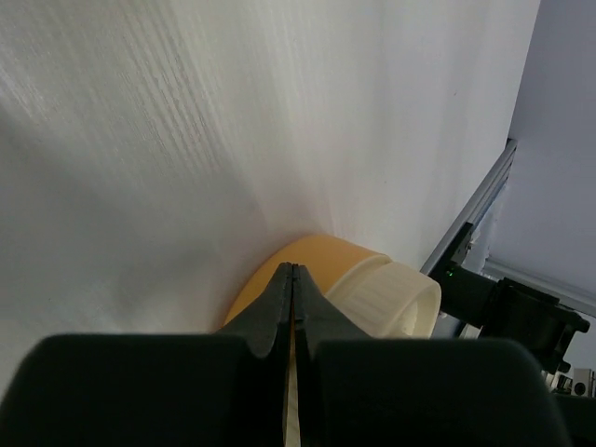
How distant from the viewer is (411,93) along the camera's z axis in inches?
9.31

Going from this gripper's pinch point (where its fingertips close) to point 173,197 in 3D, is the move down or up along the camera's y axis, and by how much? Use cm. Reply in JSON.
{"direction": "up", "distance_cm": 2.9}

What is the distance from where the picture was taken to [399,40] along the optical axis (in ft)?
0.664

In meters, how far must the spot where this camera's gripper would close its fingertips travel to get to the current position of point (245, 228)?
0.030

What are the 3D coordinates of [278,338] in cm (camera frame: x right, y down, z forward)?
(-0.4, 2.3, 7.6)

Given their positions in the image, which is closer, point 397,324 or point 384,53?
point 397,324

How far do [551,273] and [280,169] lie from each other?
0.783 m

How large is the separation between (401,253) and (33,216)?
29.3cm

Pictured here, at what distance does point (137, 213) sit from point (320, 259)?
8.2cm

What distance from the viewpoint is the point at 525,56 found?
0.449 meters

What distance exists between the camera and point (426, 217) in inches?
14.15

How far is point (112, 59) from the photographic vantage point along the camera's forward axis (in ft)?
0.310

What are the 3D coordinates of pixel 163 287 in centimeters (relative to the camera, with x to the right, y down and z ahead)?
(-5.0, 2.2, 13.4)

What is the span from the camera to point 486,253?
781mm

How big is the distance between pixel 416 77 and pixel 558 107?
44.6 cm

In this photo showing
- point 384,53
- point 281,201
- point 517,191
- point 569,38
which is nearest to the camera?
point 281,201

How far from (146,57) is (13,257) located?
64mm

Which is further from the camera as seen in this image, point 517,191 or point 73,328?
point 517,191

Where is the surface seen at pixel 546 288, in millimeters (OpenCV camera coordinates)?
(526, 131, 765)

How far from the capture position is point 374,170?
23.5 cm

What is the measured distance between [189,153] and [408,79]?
163 mm

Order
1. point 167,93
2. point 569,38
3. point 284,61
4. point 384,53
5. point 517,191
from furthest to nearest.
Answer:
point 517,191 > point 569,38 > point 384,53 > point 284,61 > point 167,93

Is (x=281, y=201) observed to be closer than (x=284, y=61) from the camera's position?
No

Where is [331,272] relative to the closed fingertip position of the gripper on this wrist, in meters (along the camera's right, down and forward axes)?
(0.015, 0.000, 0.007)

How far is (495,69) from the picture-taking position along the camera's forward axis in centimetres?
36.8

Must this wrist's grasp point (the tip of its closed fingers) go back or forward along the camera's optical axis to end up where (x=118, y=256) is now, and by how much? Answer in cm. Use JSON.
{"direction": "back", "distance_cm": 3.4}

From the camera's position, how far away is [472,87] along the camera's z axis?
12.98 inches
